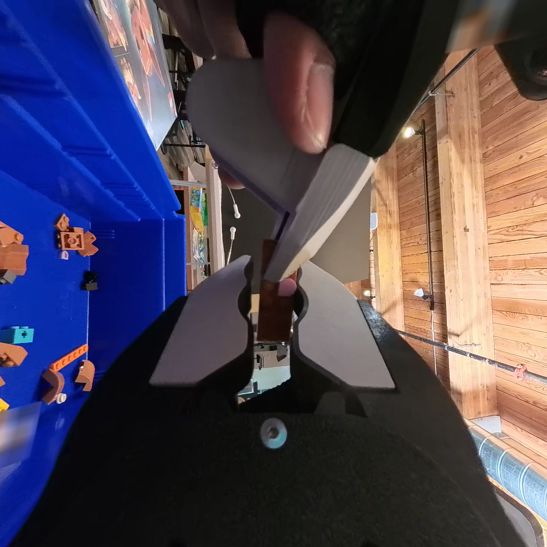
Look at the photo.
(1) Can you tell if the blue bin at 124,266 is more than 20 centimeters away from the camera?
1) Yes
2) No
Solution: 1
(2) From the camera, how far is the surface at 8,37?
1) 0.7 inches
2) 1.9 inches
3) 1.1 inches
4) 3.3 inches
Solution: 4
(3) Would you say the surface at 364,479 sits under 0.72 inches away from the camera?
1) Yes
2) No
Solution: 2
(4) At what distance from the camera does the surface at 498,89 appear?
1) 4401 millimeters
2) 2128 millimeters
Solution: 2
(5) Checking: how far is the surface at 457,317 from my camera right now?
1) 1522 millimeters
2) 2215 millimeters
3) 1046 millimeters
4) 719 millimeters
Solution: 2
